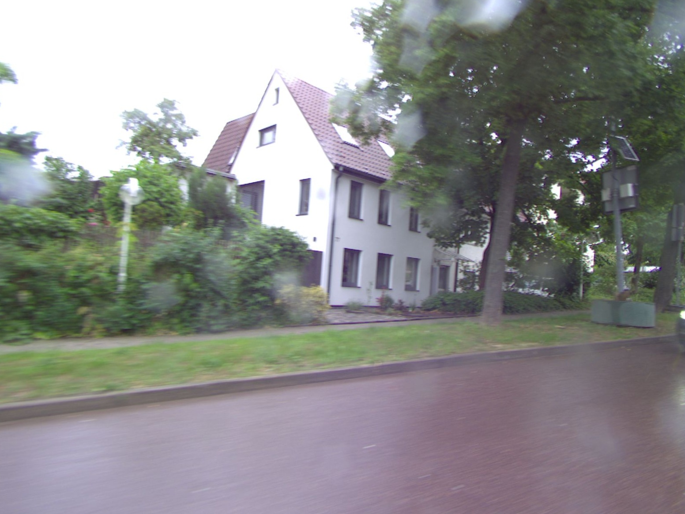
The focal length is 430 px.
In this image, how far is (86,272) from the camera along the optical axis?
831cm

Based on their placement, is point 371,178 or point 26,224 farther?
point 371,178

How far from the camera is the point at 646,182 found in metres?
14.9

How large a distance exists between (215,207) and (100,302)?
18.7 ft

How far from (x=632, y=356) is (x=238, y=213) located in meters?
11.3

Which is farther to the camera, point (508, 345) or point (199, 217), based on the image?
point (199, 217)

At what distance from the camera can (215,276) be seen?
9705 mm

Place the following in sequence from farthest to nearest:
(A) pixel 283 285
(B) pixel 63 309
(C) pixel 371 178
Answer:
(C) pixel 371 178 → (A) pixel 283 285 → (B) pixel 63 309

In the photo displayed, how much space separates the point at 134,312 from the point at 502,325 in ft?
23.7

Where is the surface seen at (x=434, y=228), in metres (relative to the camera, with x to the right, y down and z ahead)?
(3.92, -1.19, 18.68)

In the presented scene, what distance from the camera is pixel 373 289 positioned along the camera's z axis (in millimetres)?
17742

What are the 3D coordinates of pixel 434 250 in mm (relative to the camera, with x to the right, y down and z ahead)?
(4406, -317, 20958)

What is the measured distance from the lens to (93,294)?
8.40 m

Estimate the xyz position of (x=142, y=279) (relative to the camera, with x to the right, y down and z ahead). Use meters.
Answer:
(-4.23, 0.45, 9.11)

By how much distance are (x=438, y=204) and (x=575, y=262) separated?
43.2 ft

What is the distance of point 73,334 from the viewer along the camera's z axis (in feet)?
26.7

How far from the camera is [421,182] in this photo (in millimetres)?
7894

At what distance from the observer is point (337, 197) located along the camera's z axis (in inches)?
640

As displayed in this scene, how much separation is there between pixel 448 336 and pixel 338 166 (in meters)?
9.94

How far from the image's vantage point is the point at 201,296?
936cm

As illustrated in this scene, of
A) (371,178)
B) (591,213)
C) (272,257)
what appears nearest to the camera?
(272,257)

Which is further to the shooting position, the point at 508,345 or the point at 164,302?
the point at 164,302

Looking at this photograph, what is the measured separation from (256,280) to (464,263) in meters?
11.3
